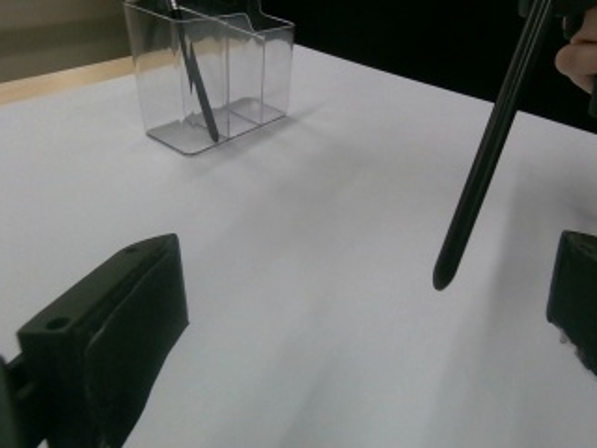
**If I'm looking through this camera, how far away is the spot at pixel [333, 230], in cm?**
The camera is 27.0 cm from the spot at pixel [333, 230].

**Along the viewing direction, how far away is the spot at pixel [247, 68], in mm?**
Around 328 mm.

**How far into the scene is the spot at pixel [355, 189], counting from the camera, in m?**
That's 0.312 m.

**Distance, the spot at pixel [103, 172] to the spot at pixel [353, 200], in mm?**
Best guess: 181 mm.

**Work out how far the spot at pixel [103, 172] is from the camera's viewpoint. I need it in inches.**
About 11.7 in from the camera.

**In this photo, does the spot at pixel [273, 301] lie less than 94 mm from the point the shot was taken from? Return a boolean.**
False

